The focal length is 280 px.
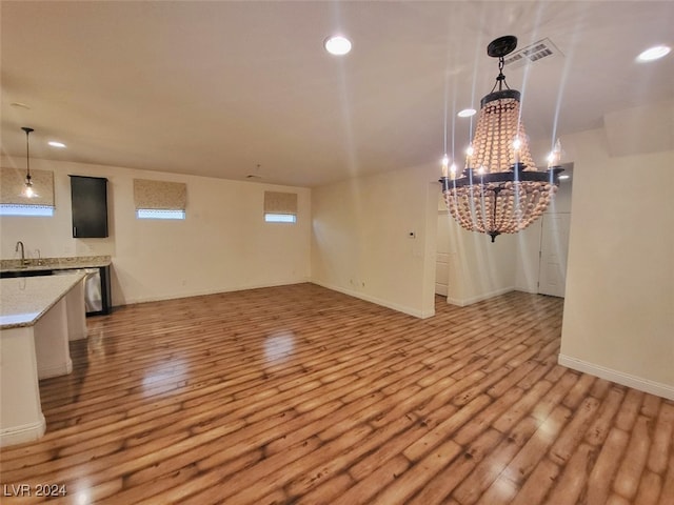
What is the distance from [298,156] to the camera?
4.14 meters

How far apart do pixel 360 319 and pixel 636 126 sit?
12.6ft

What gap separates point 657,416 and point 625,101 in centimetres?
263

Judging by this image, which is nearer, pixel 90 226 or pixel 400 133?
pixel 400 133

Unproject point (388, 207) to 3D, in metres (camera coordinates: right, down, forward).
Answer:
(0.98, -0.85, 5.29)

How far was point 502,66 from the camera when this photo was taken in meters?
1.81

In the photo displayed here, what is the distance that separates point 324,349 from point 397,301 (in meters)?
2.17

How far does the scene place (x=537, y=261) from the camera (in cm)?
655

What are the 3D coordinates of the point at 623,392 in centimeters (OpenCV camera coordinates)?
(274, 134, 264)

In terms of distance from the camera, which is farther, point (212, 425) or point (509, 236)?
point (509, 236)

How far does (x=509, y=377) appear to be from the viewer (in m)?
2.87

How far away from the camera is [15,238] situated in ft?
14.6

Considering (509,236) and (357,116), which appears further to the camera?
(509,236)

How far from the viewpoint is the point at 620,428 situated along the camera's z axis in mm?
2154

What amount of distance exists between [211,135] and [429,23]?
2666 mm

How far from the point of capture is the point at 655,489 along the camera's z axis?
1646mm

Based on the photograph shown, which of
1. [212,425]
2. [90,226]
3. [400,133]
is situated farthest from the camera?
[90,226]

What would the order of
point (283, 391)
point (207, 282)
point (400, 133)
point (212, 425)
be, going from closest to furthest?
point (212, 425), point (283, 391), point (400, 133), point (207, 282)

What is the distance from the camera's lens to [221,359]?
3.17 m

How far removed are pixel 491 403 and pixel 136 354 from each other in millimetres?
3824

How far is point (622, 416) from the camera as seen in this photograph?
2.30m

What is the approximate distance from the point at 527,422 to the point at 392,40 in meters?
2.89

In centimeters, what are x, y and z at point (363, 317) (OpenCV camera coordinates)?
(46, 111, 473)
